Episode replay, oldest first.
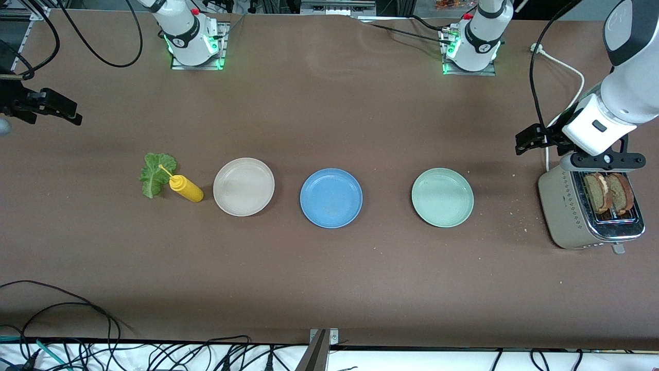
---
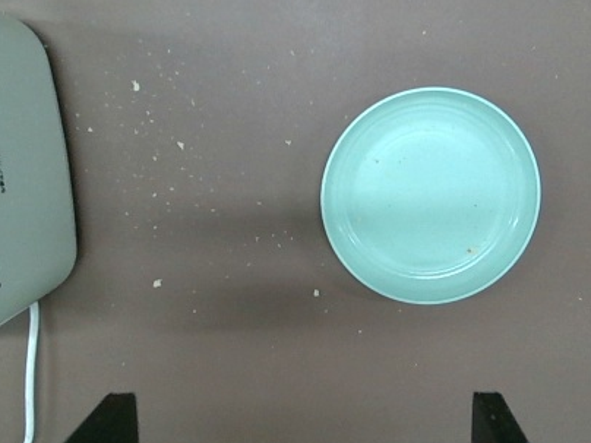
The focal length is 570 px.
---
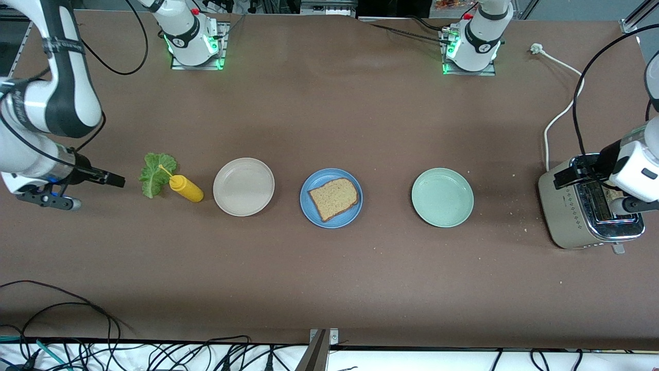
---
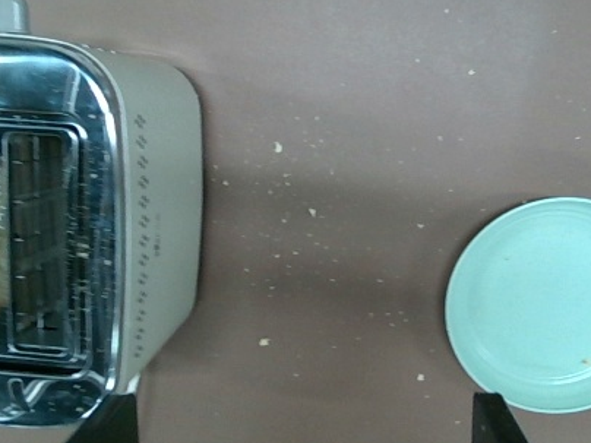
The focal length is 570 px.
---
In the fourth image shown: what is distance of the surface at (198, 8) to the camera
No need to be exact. Depth: 49 cm.
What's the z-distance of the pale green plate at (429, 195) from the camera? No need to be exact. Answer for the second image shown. Close to 52 cm.
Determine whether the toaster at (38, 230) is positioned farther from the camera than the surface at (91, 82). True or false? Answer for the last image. True
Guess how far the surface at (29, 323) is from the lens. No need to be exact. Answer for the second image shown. The camera is 57 cm from the surface at (29, 323).
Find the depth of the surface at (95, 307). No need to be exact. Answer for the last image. 36 cm or so.
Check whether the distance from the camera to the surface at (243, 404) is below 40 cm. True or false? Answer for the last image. False
